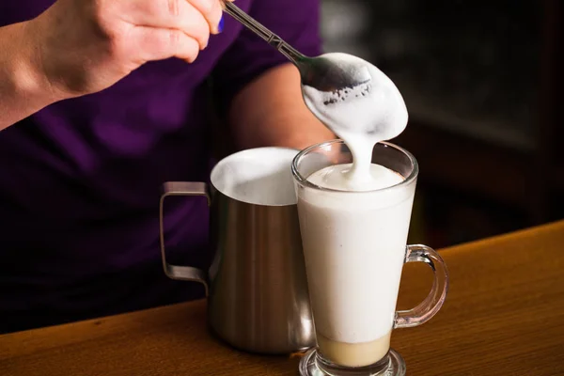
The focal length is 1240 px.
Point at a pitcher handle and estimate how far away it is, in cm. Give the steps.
Location: (177, 268)
Edge pixels: (180, 181), (183, 280)
Apparent span = sqrt((183 - 180)^2 + (280 - 181)^2) = 99 px
Physical span ≈ 6.6 cm
Depth = focal length * physical span / apparent span = 1240 * 6.6 / 99 = 82.7 cm
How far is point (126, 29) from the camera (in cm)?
76.0
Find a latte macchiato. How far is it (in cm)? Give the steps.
Location: (354, 259)
Edge pixels: (351, 165), (352, 365)
Apparent span = sqrt((352 - 351)^2 + (365 - 165)^2) = 200 px
Physical span ≈ 12.1 cm
Depth = focal length * physical span / apparent span = 1240 * 12.1 / 200 = 75.0 cm
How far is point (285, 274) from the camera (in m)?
0.79
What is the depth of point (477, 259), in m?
0.89
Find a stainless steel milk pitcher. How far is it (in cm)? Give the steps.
Location: (252, 257)
Edge pixels: (231, 155), (269, 352)
Apparent span = sqrt((269 - 231)^2 + (352 - 155)^2) = 201 px
Physical span ≈ 12.9 cm
Depth = focal length * physical span / apparent span = 1240 * 12.9 / 201 = 79.6 cm
